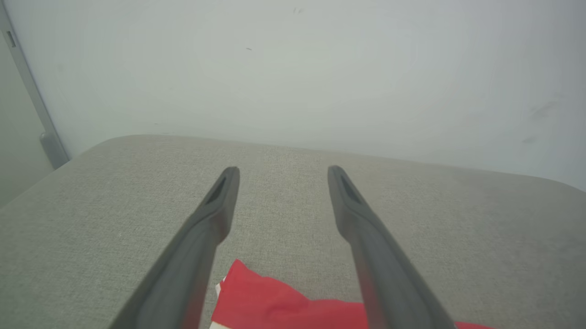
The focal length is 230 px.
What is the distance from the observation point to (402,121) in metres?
0.642

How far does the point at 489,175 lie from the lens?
46.2cm

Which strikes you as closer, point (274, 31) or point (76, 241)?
point (76, 241)

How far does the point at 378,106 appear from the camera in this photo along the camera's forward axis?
2.040 ft

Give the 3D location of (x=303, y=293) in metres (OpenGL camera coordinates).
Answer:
(0.012, -0.136, -0.218)

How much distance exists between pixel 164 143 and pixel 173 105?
24.4 cm

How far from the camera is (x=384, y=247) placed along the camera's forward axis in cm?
6.5

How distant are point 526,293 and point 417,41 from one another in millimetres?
532

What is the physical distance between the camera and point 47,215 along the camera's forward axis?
0.873 feet

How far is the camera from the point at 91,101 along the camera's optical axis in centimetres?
64.7

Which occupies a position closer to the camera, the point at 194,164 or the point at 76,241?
the point at 76,241

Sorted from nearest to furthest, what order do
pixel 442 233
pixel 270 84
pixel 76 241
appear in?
pixel 76 241
pixel 442 233
pixel 270 84

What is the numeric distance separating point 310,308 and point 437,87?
0.629 m

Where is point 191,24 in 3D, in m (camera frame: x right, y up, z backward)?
(-0.242, 0.318, -0.532)

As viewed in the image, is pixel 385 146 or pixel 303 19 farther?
pixel 385 146

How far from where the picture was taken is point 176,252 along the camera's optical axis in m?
0.062

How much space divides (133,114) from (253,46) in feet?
1.382

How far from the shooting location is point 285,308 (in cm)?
19.7

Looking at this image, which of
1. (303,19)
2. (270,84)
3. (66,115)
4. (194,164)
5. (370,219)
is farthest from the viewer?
(66,115)

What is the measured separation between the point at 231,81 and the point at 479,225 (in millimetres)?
602

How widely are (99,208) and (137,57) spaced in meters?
0.466

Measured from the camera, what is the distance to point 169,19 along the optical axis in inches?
20.75

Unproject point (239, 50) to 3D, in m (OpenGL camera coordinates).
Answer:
(-0.131, 0.266, -0.559)
